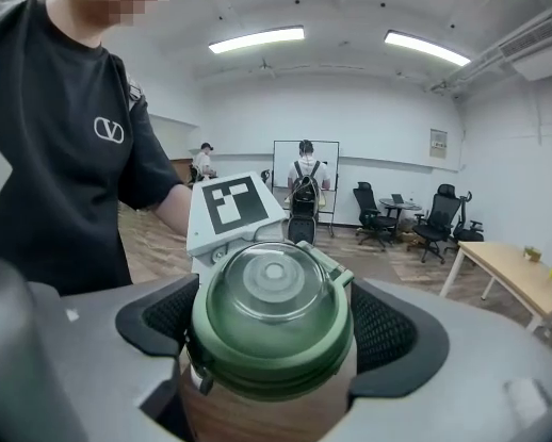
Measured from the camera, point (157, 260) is 6.8 feet away.
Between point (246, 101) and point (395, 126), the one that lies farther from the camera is point (246, 101).
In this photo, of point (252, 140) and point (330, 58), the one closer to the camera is point (330, 58).
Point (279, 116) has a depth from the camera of 9.3 feet.
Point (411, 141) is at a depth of 7.8 feet.
